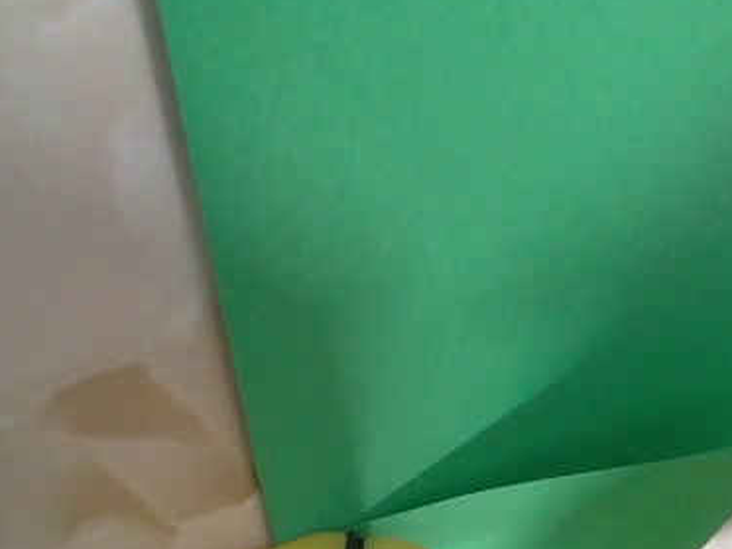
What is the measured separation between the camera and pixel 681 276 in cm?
11.2

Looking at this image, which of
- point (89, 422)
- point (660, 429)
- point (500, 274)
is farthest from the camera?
point (660, 429)

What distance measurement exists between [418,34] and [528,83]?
0.016 meters

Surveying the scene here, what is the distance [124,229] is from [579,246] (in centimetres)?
5.8

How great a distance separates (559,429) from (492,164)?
0.041m

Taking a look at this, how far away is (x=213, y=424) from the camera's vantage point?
0.078 metres

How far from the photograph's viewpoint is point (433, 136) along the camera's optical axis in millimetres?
82

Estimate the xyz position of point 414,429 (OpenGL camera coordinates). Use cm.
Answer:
(0.6, -1.9, -9.3)

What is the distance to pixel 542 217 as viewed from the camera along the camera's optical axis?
9.4 centimetres

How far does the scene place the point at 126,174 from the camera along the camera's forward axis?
65 millimetres

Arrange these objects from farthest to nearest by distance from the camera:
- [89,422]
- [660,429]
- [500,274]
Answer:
[660,429] > [500,274] > [89,422]

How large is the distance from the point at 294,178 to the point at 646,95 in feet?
0.162

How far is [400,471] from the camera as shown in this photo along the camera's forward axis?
93 millimetres

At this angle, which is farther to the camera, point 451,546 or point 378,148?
point 451,546

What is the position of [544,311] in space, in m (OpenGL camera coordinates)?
(0.023, -0.005, -0.099)

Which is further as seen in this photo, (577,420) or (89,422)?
(577,420)

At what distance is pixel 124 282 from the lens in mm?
68

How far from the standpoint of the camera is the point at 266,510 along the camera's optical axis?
8.5 cm

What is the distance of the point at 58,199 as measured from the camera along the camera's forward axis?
0.063 meters

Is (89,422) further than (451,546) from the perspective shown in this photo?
No

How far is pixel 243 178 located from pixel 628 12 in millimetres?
51

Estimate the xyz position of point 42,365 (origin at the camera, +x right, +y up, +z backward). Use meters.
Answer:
(-0.028, -0.008, -0.066)

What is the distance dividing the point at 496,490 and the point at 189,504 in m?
0.044
